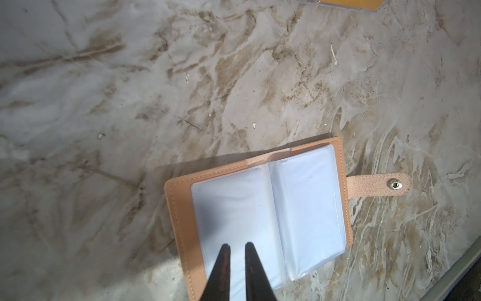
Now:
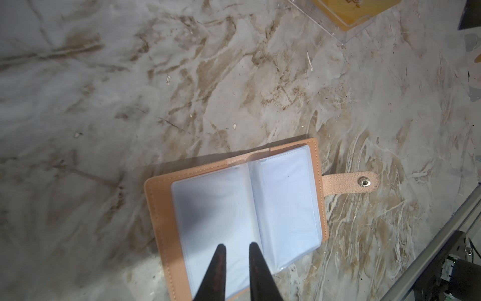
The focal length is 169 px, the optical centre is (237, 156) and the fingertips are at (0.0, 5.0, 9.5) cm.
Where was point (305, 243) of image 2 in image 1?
[328, 249]
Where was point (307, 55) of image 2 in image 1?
[331, 47]
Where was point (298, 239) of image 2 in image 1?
[320, 244]
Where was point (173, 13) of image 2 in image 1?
[192, 9]
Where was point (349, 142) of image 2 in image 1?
[375, 141]
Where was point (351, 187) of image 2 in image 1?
[379, 190]
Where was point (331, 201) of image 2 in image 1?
[356, 204]
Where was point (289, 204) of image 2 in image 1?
[311, 207]
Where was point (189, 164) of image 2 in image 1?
[208, 164]
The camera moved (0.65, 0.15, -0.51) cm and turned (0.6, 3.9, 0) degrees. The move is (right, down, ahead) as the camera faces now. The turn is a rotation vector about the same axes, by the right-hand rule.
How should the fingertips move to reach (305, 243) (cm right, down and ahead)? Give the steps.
Same point in image 1: (328, 249)
Lens distortion: small
Without the rotation = (328, 249) rotated by (-0.6, -3.9, 0) degrees = (314, 248)
Parallax in x = 314 − 305 = 9 px, too small to triangulate
Depth by eye ≈ 15.8 cm
Right of the camera ≈ 6.4 cm
Down from the camera ≈ 7.6 cm
Offset = (right, down, depth) − fingertips = (6.4, 7.6, 15.8) − (0.0, 5.0, 9.5) = (6.4, 2.6, 6.3) cm
Is that point where the fingertips would close? no
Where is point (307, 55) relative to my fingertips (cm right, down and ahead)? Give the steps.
Same point in image 1: (331, 47)
Lens distortion: small
Without the rotation = (331, 47) rotated by (-0.6, -3.9, 0) degrees = (316, 53)
Parallax in x = 316 − 307 = 9 px, too small to triangulate
Depth by eye ≈ 17.5 cm
Right of the camera ≈ 7.3 cm
Down from the camera ≈ -9.8 cm
Offset = (right, down, depth) − fingertips = (7.3, -9.8, 17.5) − (0.0, 5.0, 9.5) = (7.3, -14.8, 8.0) cm
Is that point where the fingertips would close? no
